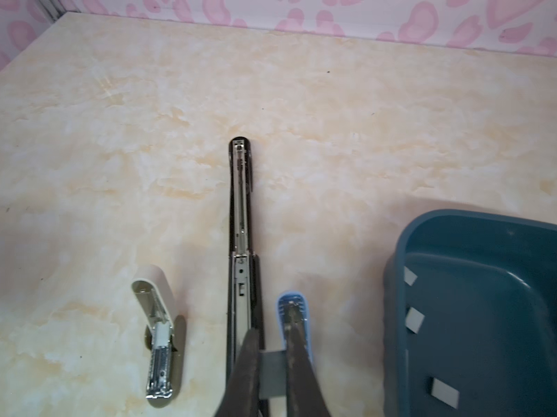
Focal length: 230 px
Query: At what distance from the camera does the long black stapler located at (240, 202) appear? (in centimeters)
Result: 25.1 centimeters
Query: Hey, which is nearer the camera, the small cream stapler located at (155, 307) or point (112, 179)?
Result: the small cream stapler located at (155, 307)
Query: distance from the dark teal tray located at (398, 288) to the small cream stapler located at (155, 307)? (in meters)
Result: 0.192 meters
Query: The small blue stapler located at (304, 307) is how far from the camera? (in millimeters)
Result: 193 millimeters
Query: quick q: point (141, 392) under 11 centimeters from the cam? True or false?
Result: false
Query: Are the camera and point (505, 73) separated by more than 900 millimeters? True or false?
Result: false
